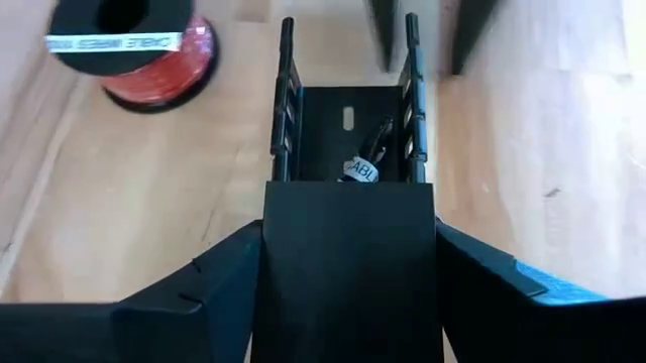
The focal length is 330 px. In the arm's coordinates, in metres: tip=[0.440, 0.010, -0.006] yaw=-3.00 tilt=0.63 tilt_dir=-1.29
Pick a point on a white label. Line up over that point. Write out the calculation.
White label: pixel (102, 43)
Spot straight below the gripper: (354, 237)
Offset right in the image ≈ -0.104 m
Offset up in the image ≈ 0.083 m
Image right, in the arm's axes = (cos(yaw), sin(yaw)) = (cos(-3.00), sin(-3.00)) = (-0.990, -0.141)
Image up, in the arm's axes = (-sin(yaw), cos(yaw)) = (0.141, -0.990)
Move = offset right × image right + offset up × image up = -0.104 × (-0.990, -0.141) + 0.083 × (0.141, -0.990) = (0.115, -0.068) m
Target = tip + move = (0.440, 0.010) + (0.115, -0.068) = (0.555, -0.058) m
Length of the move = √(0.115² + (-0.068)²) = 0.134 m
Lined up to begin with (within 0.02 m)? 0.134 ≥ 0.02, so no
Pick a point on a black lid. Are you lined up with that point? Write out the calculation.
Black lid: pixel (84, 16)
Spot straight below the gripper: (354, 237)
Offset right in the image ≈ -0.116 m
Offset up in the image ≈ 0.097 m
Image right, in the arm's axes = (cos(yaw), sin(yaw)) = (cos(-3.00), sin(-3.00)) = (-0.990, -0.141)
Image up, in the arm's axes = (-sin(yaw), cos(yaw)) = (0.141, -0.990)
Move = offset right × image right + offset up × image up = -0.116 × (-0.990, -0.141) + 0.097 × (0.141, -0.990) = (0.129, -0.080) m
Target = tip + move = (0.440, 0.010) + (0.129, -0.080) = (0.569, -0.070) m
Length of the move = √(0.129² + (-0.080)²) = 0.152 m
Lined up (within 0.02 m)? 0.152 ≥ 0.02, so no
